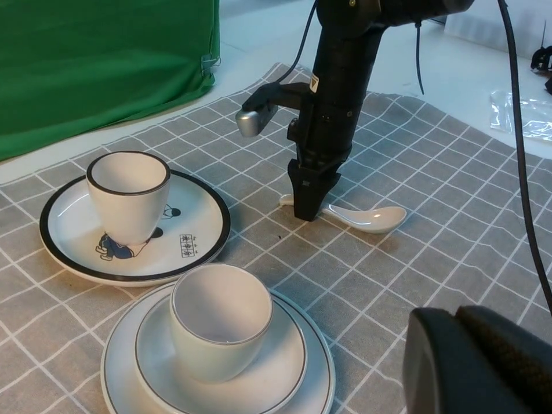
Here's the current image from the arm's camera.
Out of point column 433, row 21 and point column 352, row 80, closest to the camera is point column 352, row 80.
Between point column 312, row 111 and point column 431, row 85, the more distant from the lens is point column 431, row 85.
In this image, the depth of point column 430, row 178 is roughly 734 millimeters.
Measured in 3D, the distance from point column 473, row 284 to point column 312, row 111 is 250 millimeters.
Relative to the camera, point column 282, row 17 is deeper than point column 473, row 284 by 688 millimeters.
